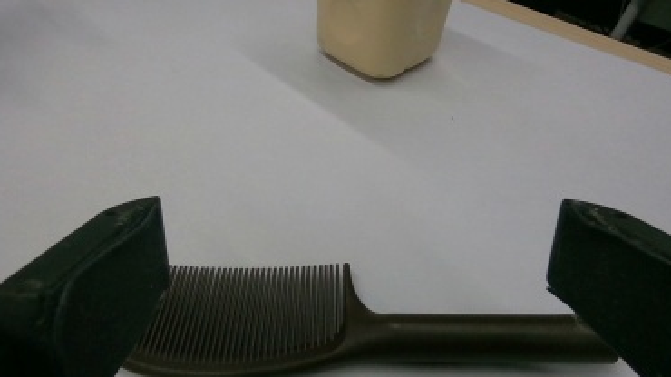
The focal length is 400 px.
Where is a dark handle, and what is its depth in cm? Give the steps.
Location: (398, 338)
Edge pixels: (485, 316), (485, 361)
Span in the image = 361 - 316 = 45 px
Real span ≈ 1.7 cm
Distance from the camera = focal length · real span / span in the image = 400 · 1.7 / 45 = 15.1 cm
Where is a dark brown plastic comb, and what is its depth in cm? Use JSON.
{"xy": [249, 323], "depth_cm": 16.5}
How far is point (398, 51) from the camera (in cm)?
28.4
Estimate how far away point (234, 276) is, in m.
0.182
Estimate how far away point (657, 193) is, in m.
0.231
